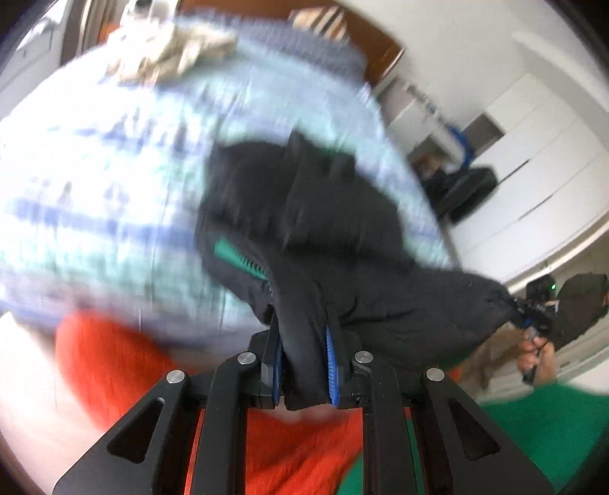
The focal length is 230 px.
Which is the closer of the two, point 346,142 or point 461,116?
point 346,142

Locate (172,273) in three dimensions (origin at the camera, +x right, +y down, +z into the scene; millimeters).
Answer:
(-161, 28, 260)

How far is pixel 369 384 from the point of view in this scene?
0.202 feet

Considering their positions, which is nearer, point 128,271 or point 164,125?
point 128,271

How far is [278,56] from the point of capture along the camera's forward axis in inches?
36.91

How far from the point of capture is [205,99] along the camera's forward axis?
0.45 m

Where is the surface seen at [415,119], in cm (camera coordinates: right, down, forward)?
(97.6, -112.0, 156.6)

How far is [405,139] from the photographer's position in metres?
1.78

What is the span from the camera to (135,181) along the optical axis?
10.91 inches

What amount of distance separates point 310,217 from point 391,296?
88mm

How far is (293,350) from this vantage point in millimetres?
85

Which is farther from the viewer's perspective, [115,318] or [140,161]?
[140,161]

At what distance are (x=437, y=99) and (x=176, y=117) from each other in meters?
2.50

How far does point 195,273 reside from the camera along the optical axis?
0.28 m

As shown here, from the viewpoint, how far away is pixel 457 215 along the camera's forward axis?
6.160 feet

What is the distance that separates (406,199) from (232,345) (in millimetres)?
758

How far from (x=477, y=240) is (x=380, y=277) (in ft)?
7.19
